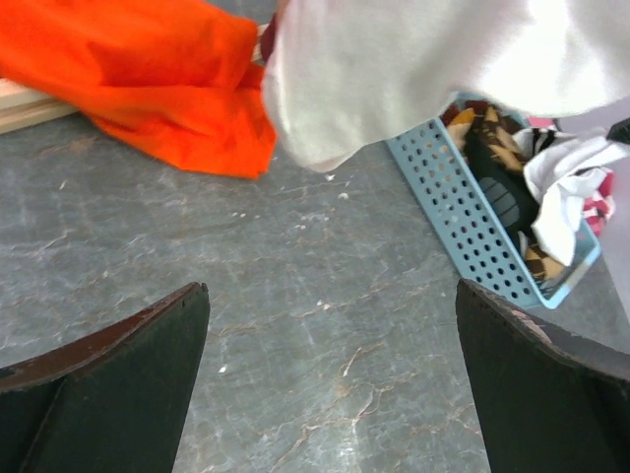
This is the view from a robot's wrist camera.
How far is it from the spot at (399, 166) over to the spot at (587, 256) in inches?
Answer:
10.7 inches.
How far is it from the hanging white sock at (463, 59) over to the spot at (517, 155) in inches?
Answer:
17.2 inches.
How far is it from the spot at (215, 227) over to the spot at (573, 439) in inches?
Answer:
12.5 inches.
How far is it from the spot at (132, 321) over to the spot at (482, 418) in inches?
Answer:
3.9 inches.
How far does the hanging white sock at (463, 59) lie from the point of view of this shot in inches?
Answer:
5.5 inches.
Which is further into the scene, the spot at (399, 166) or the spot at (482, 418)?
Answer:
The spot at (399, 166).
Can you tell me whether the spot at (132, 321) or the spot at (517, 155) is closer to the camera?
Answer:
The spot at (132, 321).
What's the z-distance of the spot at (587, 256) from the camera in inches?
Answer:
20.8 inches.
